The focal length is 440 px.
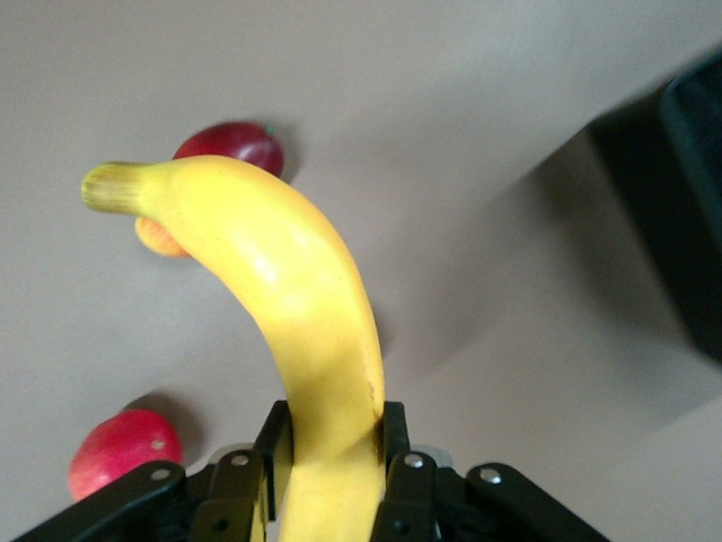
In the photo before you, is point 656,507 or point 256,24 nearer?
point 256,24

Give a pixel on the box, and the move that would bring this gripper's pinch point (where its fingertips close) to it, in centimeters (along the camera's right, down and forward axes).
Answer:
(688, 227), offset (21.6, -9.3, 11.1)

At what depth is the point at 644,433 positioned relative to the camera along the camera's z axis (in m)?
0.382

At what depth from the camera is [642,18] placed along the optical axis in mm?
320

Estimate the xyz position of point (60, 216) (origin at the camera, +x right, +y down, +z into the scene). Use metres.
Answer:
(-0.244, -0.048, 0.347)

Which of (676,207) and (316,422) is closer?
(316,422)

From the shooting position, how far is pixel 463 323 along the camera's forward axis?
0.364 metres

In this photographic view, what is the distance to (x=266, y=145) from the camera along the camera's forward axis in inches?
11.74

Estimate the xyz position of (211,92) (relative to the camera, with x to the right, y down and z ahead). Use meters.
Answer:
(-0.116, -0.139, 0.329)

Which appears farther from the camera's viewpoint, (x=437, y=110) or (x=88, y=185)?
(x=437, y=110)

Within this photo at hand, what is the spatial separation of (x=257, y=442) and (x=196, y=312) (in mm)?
255

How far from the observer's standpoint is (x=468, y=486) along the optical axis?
0.362 ft

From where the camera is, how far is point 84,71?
326mm

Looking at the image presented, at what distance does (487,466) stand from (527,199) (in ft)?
0.902

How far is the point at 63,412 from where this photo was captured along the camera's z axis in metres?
0.379

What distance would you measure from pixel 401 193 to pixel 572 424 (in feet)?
0.821

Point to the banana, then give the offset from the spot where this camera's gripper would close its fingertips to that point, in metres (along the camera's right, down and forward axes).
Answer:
(295, 283), offset (-0.010, -0.060, -0.037)

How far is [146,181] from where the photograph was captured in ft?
0.428

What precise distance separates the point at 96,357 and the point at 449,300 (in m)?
0.302
